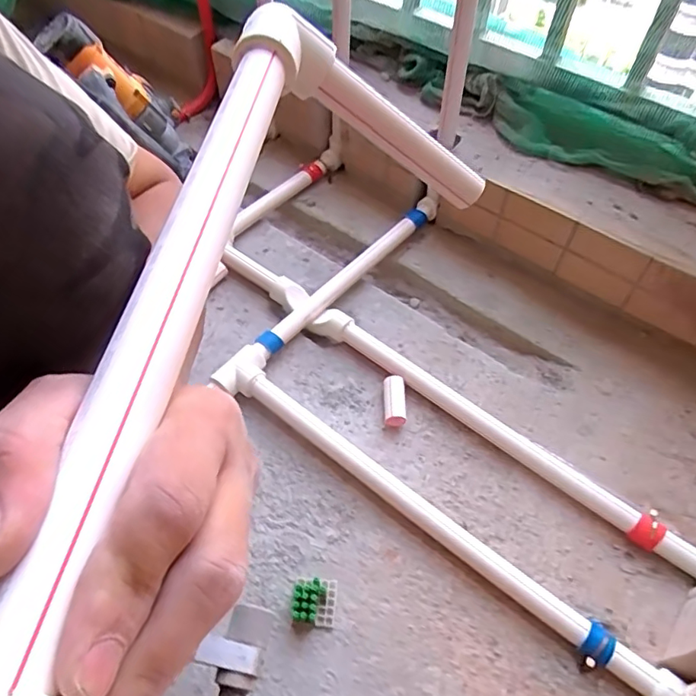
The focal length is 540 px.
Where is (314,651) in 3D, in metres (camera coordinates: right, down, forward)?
(-0.031, 0.281, 0.502)

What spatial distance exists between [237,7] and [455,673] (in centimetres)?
97.3

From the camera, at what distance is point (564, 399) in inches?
26.57

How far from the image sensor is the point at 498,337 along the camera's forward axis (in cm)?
75.4

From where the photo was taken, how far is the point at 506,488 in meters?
0.60

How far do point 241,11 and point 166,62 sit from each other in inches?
8.55

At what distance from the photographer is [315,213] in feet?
2.85

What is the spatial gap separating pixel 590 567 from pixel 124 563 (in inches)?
21.11

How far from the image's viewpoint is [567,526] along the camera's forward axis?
578 millimetres

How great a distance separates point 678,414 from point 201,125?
940 millimetres

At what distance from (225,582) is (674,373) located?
0.70 meters

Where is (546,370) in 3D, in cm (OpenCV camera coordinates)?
(26.4, 3.0, 71.9)

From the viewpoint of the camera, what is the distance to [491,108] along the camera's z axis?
79.7 cm

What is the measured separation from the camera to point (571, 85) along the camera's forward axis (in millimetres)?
709

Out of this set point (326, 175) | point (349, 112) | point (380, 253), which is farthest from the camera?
point (326, 175)

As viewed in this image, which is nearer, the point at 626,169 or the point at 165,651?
the point at 165,651

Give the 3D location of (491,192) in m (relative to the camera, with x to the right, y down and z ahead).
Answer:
(0.199, -0.216, 0.749)

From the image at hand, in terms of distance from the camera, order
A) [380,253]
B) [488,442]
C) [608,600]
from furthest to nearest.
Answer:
[380,253] → [488,442] → [608,600]

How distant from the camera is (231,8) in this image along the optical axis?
885 mm

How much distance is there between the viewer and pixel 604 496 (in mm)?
573

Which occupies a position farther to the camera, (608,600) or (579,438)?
(579,438)

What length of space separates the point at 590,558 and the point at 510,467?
11.8 cm

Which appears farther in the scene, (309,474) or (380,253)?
(380,253)
